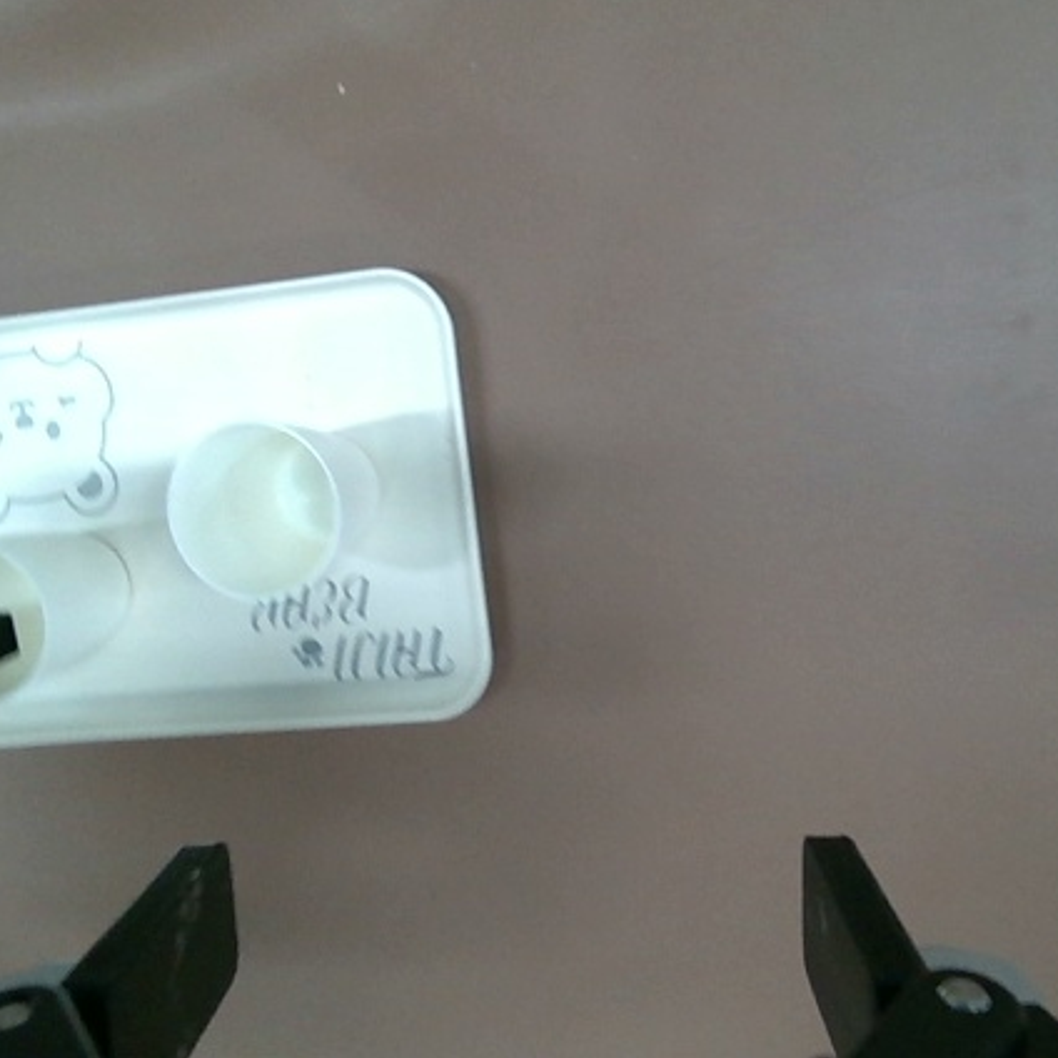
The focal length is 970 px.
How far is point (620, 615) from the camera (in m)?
0.473
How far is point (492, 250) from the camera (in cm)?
45.9
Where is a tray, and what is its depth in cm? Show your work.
Location: (415, 402)
Edge pixels: (153, 299), (202, 736)
Apparent span = √((202 - 153)² + (736 - 299)²) = 440 px
Real span ≈ 22.6 cm
Distance from the camera = focal length · real span / apparent span = 970 · 22.6 / 440 = 49.8 cm
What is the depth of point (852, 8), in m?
0.426
